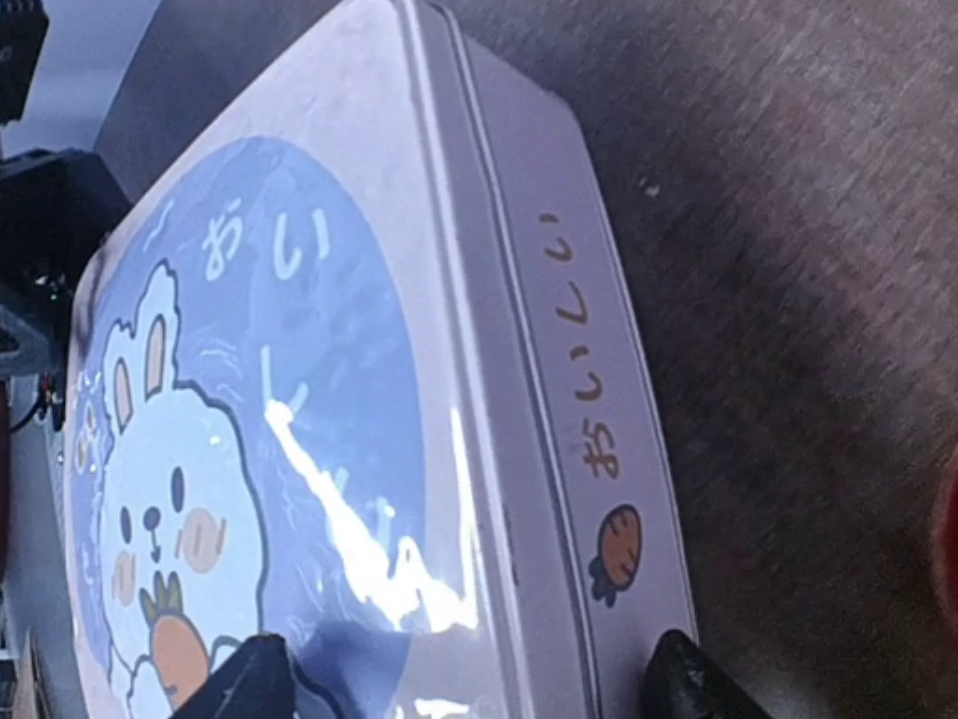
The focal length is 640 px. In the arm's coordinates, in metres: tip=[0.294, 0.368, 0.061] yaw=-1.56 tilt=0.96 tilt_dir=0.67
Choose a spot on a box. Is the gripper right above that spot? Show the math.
Box: pixel (365, 436)
Going straight down, the gripper lands at: (465, 668)
Error right in the picture ≈ -0.004 m
Error up in the picture ≈ 0.038 m
Picture right, in the arm's axes = (cos(yaw), sin(yaw)) = (cos(-1.56), sin(-1.56)) = (0.011, -1.000)
Picture up, in the arm's axes = (-sin(yaw), cos(yaw)) = (1.000, 0.011)
Move = error right × picture right + error up × picture up = -0.004 × (0.011, -1.000) + 0.038 × (1.000, 0.011) = (0.038, 0.004) m
New position = tip + move = (0.294, 0.368) + (0.038, 0.004) = (0.332, 0.372) m
Length of the move = √(0.038² + 0.004²) = 0.038 m
Lined up (within 0.02 m)? 0.038 ≥ 0.02, so no
